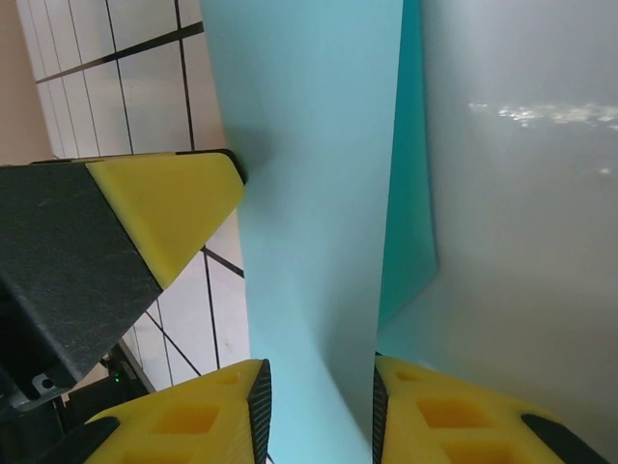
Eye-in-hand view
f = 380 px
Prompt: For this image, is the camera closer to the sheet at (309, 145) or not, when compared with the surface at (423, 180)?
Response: No

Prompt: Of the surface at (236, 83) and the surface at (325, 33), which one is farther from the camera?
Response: The surface at (236, 83)

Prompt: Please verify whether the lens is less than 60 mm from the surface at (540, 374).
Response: No

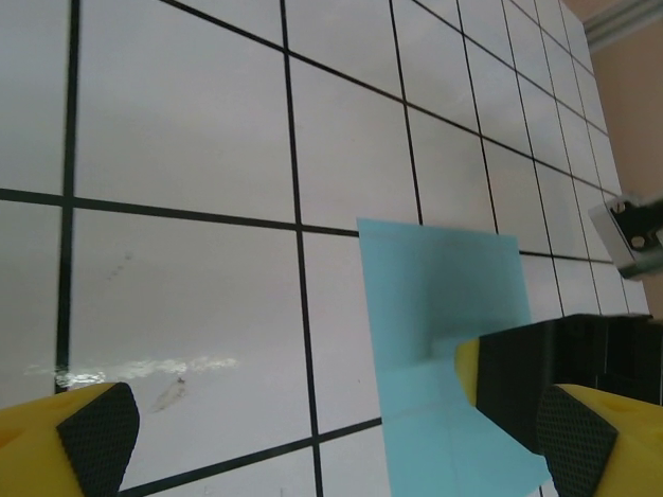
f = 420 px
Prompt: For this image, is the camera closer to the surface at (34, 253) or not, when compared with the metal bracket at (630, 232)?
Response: Yes

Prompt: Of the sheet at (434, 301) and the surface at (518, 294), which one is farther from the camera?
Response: The surface at (518, 294)

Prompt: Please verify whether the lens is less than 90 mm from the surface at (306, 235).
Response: No

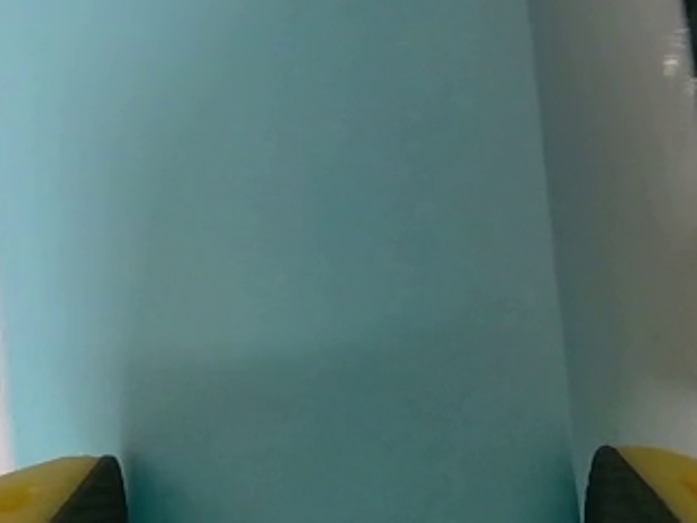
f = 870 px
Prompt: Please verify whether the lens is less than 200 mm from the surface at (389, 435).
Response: Yes

